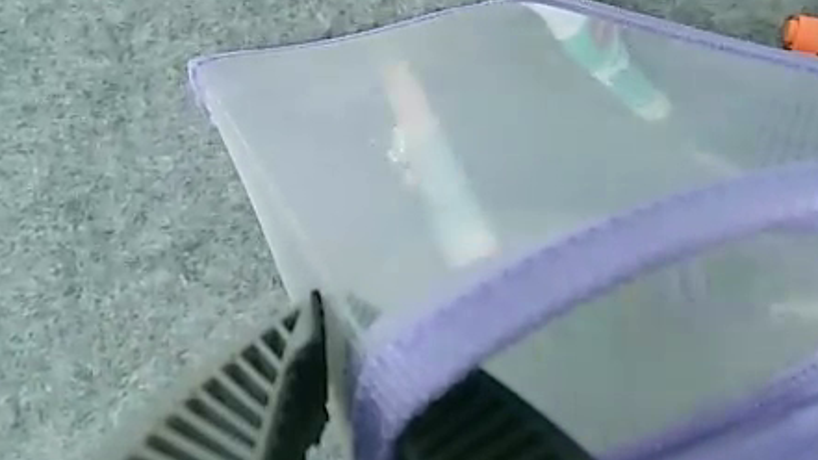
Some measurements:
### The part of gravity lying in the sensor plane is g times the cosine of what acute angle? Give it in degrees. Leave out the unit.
79

